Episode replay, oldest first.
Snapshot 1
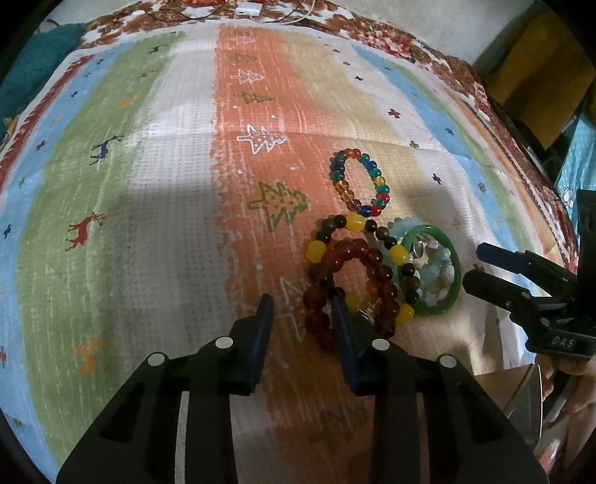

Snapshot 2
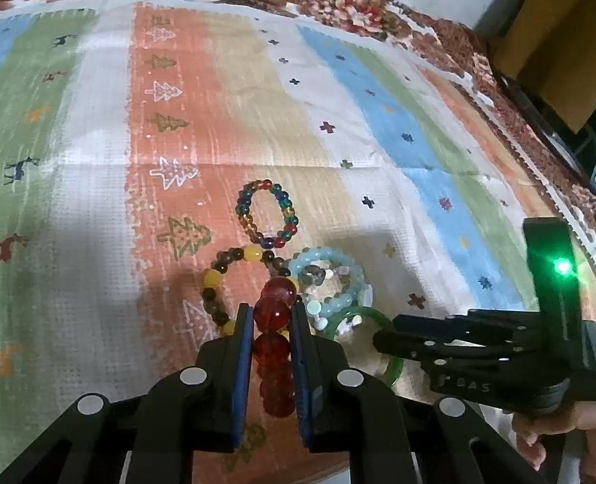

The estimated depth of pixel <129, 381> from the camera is 17 cm.
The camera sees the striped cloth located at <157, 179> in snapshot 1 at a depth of 13 cm.
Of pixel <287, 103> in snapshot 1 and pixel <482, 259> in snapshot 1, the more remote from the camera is pixel <287, 103> in snapshot 1.
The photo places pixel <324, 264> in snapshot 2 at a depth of 28 cm.
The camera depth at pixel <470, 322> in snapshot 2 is 23 cm.
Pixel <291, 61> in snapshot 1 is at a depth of 27 cm.
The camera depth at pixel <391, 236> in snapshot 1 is 17 cm.
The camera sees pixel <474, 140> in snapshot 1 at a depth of 37 cm.
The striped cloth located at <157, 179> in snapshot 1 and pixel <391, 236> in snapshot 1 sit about 18 cm from each other.
